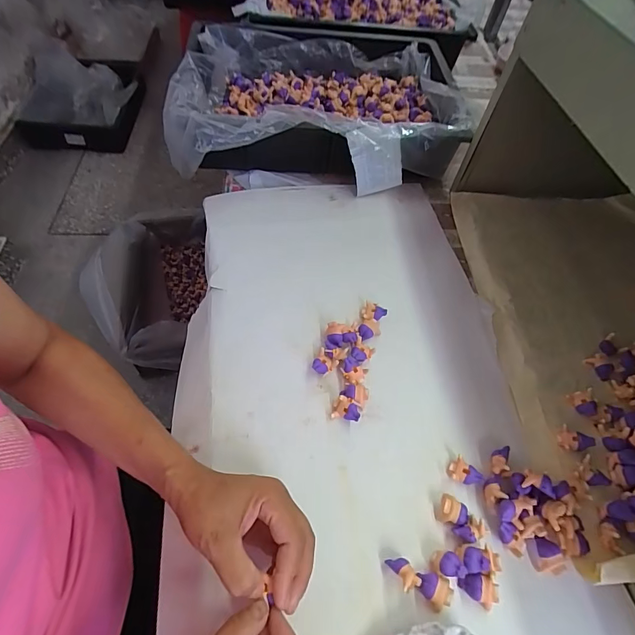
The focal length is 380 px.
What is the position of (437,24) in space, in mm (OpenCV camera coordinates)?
(240, -589, 771)

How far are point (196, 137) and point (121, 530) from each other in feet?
1.573

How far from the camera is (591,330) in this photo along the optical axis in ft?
1.611

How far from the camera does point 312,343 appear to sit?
0.457 meters

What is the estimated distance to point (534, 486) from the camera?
365 mm

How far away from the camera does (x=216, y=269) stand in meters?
0.516

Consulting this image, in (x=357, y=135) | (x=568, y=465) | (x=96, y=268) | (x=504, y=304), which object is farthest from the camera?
(x=96, y=268)

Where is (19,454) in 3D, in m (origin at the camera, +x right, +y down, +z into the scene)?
(-0.175, 0.081, 0.223)

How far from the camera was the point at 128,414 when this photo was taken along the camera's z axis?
1.121 feet

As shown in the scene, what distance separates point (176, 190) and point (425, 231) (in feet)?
4.860

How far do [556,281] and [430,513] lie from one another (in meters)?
0.368

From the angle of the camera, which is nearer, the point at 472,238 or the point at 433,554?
the point at 433,554

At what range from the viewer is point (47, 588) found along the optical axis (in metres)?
0.260

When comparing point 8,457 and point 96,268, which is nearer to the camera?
point 8,457

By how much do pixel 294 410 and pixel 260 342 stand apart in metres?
0.095

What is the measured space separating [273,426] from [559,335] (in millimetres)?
372

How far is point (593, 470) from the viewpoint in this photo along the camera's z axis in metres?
0.384

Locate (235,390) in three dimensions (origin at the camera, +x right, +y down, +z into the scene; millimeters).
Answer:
(-90, 80, 421)

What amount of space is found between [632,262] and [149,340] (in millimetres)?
1035

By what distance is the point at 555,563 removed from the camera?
1.119ft

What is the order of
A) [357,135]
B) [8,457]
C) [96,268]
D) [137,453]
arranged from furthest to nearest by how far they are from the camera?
[96,268] → [357,135] → [137,453] → [8,457]

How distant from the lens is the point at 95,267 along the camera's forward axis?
43.60 inches
